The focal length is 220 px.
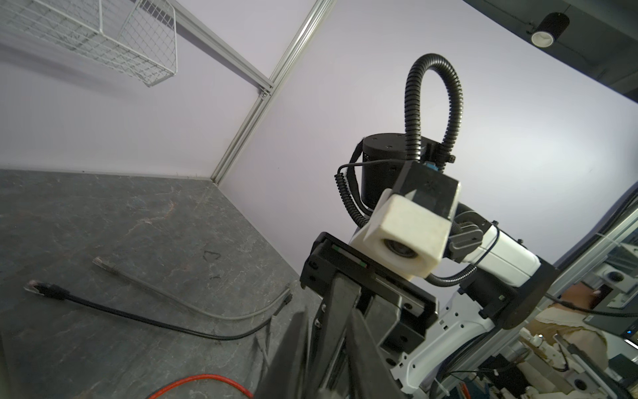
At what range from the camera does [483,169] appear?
660 millimetres

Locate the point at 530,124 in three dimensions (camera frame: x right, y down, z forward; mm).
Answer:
(581, -189, 627)

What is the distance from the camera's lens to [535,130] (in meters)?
0.62

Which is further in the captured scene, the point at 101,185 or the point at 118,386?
the point at 101,185

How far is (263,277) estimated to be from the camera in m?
0.62

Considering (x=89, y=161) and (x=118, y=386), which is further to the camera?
(x=89, y=161)

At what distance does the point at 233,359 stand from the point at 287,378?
1.437 ft

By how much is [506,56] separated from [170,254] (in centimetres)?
99.7

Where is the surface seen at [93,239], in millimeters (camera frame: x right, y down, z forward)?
(-412, 73, 402)

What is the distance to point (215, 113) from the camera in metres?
0.72

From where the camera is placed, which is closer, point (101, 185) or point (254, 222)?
point (101, 185)

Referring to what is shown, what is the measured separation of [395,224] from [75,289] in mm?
476

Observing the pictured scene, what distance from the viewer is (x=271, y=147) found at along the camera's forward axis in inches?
33.16

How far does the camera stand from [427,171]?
11.2 centimetres

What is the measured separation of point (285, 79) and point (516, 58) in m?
0.71

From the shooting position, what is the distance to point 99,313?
1.077 feet

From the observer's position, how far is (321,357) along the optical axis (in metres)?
0.07
